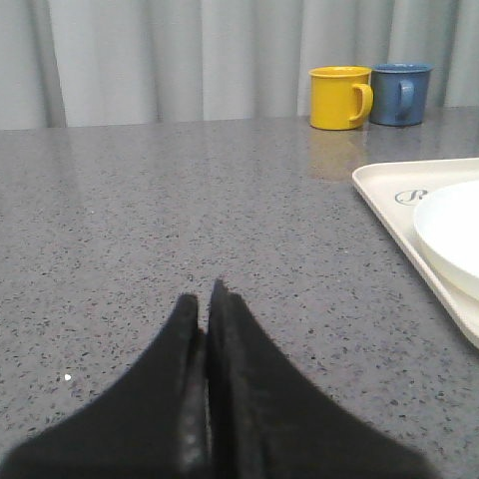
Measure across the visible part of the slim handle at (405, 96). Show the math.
Physical size: about 4.3 cm
Edges: (404, 116), (407, 80)
Size in the image = sqrt((407 - 404)^2 + (116 - 80)^2) = 36 px
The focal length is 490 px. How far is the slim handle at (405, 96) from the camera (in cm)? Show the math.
Depth = focal length * physical size / size in the image = 490 * 4.3 / 36 = 58.5 cm
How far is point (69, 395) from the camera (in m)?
0.215
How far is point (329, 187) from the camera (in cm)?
43.0
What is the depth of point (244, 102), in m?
0.691
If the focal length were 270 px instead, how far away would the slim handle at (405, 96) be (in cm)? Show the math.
Depth = focal length * physical size / size in the image = 270 * 4.3 / 36 = 32.2 cm
